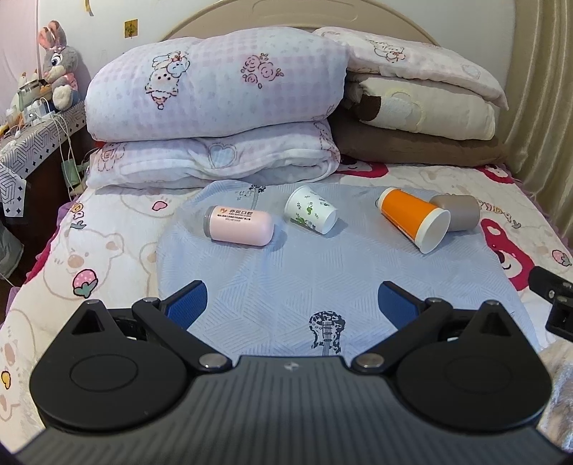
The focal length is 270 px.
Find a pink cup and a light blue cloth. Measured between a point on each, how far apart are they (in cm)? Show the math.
Pink cup: at (238, 226), depth ≈ 44.5 cm
Light blue cloth: at (322, 272), depth ≈ 43.0 cm
Gap in the image plane ≈ 15.9 cm
Depth gap = 44.5 − 43.0 = 1.5 cm
Distance = √(gap in the image plane² + depth gap²) = √(15.9² + 1.5²) = 16.0 cm
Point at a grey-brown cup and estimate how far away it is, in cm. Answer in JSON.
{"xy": [456, 212], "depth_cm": 45.6}
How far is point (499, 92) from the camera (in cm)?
59.8
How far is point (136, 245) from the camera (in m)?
0.484
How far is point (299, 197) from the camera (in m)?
0.491
